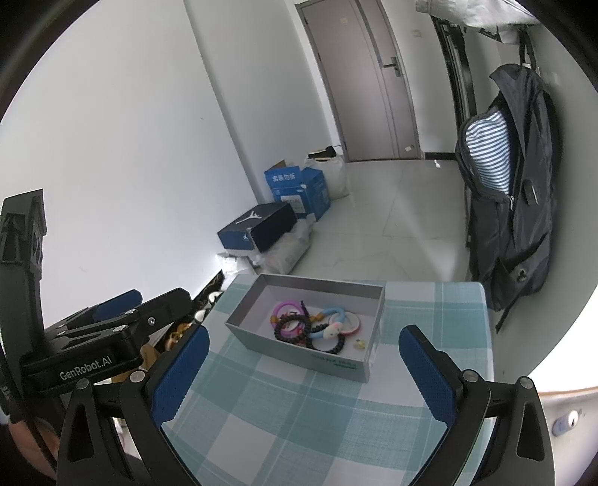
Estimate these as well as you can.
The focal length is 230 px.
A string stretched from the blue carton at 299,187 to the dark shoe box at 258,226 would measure 0.445 metres.
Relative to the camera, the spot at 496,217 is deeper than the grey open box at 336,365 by 0.076 metres.
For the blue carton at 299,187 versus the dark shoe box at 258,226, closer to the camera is the dark shoe box.
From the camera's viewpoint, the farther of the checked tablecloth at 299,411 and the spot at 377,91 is the spot at 377,91.
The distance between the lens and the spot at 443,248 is 0.946 metres.
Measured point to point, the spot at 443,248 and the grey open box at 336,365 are 0.970 metres apart.
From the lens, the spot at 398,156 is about 2.089 metres away.
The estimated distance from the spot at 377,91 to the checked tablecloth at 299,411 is 2.457 metres.
